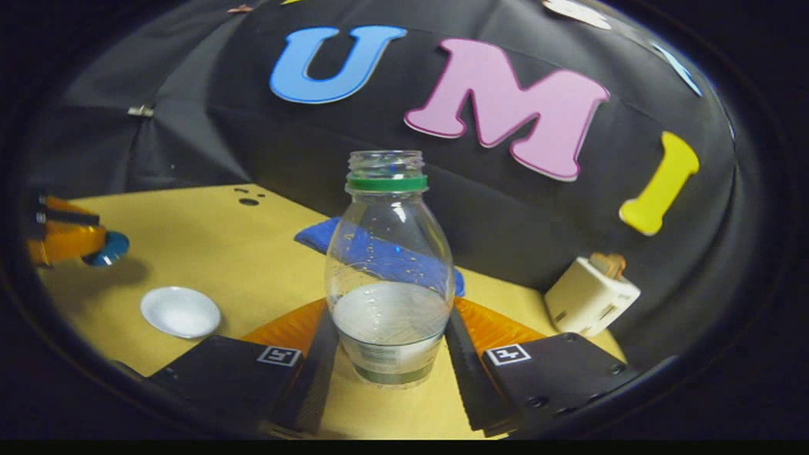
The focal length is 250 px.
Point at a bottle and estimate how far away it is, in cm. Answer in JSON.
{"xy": [390, 264], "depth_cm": 9.9}
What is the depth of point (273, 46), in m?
0.510
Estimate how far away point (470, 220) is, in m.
0.555
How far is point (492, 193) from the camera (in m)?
0.517
